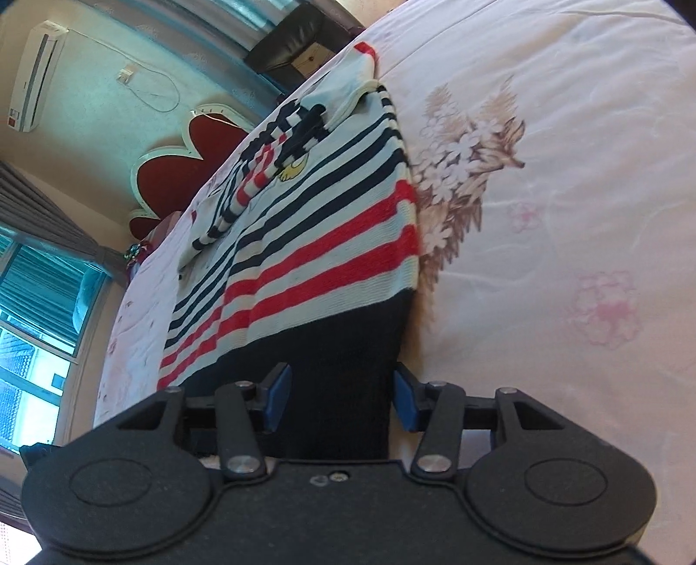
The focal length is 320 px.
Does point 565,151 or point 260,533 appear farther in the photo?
point 565,151

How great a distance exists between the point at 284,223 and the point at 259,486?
0.282 m

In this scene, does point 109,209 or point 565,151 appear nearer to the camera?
point 565,151

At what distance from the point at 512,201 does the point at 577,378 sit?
9.5 cm

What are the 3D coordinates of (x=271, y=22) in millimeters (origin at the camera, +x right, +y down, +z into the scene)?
(-341, -1368, 1150)

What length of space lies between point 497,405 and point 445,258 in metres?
0.100

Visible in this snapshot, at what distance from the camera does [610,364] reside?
0.088m

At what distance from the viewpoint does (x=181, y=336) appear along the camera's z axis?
16.49 inches

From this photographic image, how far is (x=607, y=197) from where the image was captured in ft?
0.348

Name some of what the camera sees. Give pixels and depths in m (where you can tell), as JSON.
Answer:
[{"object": "wide dark hem band", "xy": [348, 374]}, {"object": "small striped sweater", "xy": [321, 244], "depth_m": 0.248}, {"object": "bedspread", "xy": [566, 217], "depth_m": 0.121}]

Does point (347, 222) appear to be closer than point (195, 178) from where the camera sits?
Yes

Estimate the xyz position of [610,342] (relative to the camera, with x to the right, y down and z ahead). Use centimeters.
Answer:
(10.2, 1.7, 9.0)

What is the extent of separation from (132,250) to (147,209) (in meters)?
0.354

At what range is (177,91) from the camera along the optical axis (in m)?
1.426

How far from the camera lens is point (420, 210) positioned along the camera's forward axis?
0.192 m

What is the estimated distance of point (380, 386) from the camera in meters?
0.147

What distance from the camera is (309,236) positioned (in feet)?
0.872

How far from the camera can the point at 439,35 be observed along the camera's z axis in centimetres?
27.1
